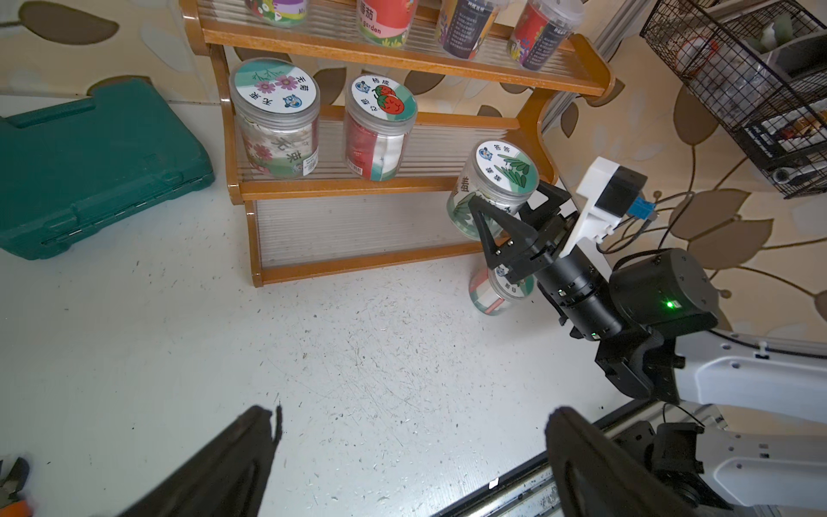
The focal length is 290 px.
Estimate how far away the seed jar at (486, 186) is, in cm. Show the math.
Physical size ≈ 7.7 cm
Opposite edges: (464, 167), (516, 212)
Apparent size = √((516 - 464)² + (212 - 167)²) = 69 px
Distance = focal length × physical size / apparent size = 290 × 7.7 / 69 = 32.4 cm
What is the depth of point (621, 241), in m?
0.748
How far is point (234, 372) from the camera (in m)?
0.379
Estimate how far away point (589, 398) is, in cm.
52.3
